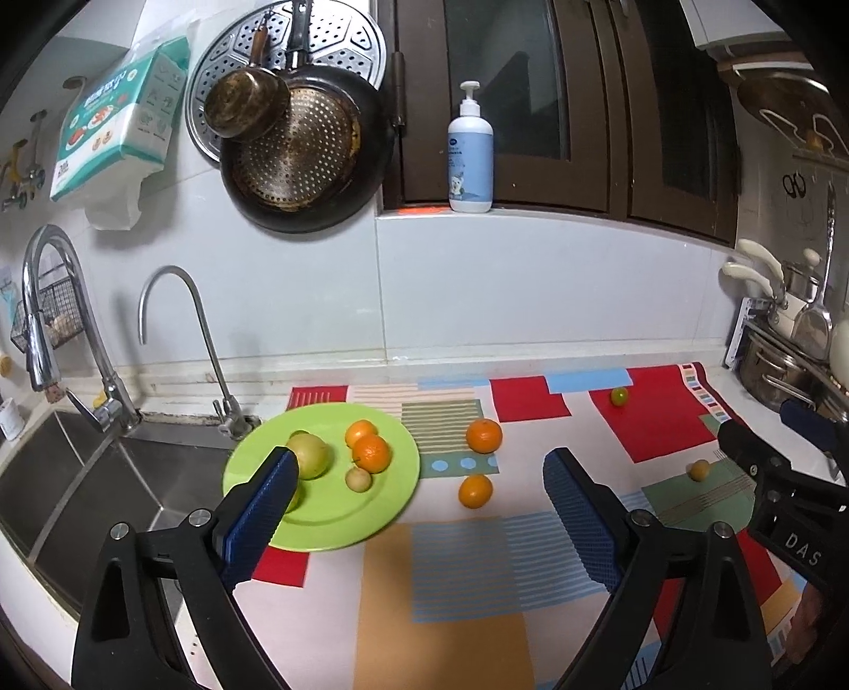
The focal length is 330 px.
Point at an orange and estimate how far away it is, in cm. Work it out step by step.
Pixel: (484, 434)
Endpoints: (466, 436), (502, 436)
Size in the image = 502 - 466 = 36 px
Real size ≈ 4.1 cm
Distance = focal length * real size / size in the image = 330 * 4.1 / 36 = 37.6 cm
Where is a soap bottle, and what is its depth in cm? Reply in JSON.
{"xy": [470, 132], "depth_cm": 33.2}
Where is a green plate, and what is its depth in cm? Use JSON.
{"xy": [331, 516], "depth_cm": 28.1}
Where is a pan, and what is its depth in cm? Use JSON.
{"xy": [319, 164], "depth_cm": 30.6}
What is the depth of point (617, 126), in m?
0.359
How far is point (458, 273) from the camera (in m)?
0.418
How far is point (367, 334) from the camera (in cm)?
45.7
